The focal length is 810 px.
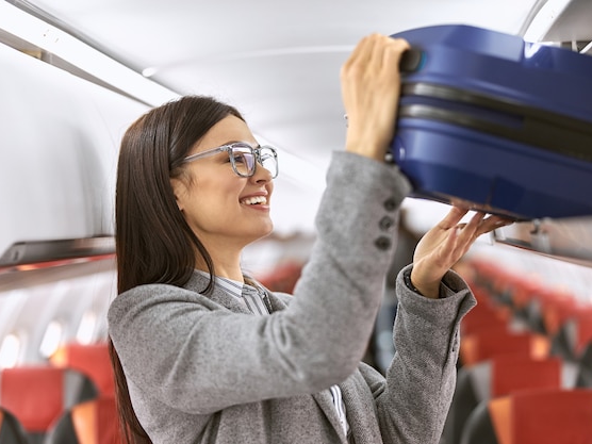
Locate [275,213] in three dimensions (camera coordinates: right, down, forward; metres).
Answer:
(-0.19, -0.08, 7.54)

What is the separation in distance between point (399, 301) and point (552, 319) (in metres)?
10.2

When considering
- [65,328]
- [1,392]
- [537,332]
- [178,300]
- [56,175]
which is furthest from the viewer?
[537,332]

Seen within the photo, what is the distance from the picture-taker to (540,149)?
1208 millimetres

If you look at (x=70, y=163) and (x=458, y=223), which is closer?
(x=458, y=223)

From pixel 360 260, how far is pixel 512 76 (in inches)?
14.0

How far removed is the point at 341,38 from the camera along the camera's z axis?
3.04 m

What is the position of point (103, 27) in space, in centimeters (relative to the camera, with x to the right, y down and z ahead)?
(-61, -62, 259)

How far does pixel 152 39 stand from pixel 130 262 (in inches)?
52.6

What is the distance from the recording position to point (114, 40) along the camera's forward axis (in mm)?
2752

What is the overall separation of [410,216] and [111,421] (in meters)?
4.01

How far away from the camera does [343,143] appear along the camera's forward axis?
19.1 ft

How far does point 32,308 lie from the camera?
7.86 m

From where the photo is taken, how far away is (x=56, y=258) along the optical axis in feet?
8.42

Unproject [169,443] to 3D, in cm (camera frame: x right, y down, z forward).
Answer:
(-24, 42, 154)

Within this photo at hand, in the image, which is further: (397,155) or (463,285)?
(463,285)

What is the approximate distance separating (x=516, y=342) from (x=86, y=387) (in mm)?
3409

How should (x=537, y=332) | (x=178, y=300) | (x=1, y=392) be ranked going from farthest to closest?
1. (x=537, y=332)
2. (x=1, y=392)
3. (x=178, y=300)

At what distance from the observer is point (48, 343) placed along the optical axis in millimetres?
8422

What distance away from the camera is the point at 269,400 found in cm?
156

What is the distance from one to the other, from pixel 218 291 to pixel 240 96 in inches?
95.8

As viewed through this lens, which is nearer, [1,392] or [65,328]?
[1,392]

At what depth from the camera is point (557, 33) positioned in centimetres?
208
